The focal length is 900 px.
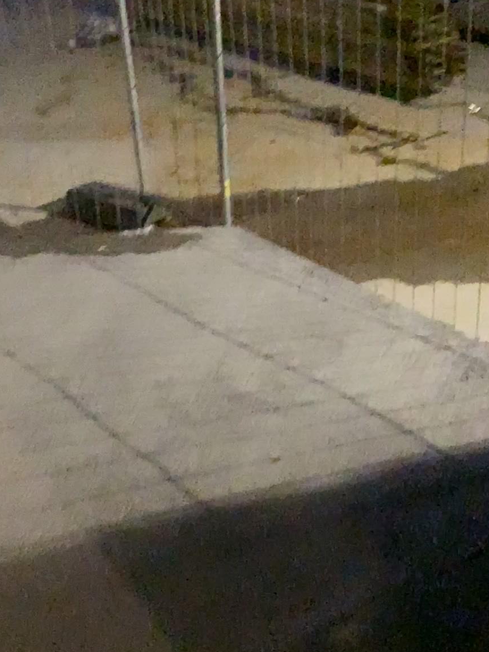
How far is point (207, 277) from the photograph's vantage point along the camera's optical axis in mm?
3795

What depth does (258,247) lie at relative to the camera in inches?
161

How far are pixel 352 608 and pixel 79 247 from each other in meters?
2.78

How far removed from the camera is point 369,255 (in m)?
3.66

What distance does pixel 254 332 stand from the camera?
3.24 m

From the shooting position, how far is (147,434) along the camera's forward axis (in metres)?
2.66

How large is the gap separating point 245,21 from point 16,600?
263 centimetres

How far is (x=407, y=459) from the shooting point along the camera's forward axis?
2.41 metres

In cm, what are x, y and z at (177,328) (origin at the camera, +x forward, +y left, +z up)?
(334, 25, -1)

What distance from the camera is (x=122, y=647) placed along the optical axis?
1.86 m

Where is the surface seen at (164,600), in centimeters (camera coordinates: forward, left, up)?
(199, 18, -61)

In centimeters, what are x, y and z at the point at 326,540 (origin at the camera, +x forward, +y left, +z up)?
(213, -19, -51)

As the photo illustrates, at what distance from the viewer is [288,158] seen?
3898mm

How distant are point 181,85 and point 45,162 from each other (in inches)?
30.1

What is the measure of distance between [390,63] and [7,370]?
68.0 inches

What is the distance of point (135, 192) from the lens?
4.45 m

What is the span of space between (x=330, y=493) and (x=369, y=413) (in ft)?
1.35
